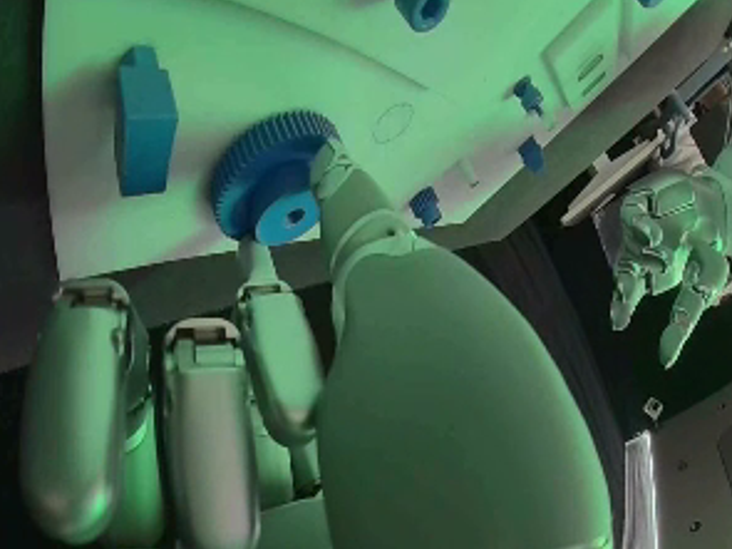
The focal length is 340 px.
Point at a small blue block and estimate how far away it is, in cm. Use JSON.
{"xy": [145, 115], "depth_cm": 5.8}
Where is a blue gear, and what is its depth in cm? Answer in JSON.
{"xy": [261, 190], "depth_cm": 12.0}
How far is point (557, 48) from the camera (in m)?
0.151
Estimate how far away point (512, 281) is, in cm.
154.8
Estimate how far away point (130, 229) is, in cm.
11.9
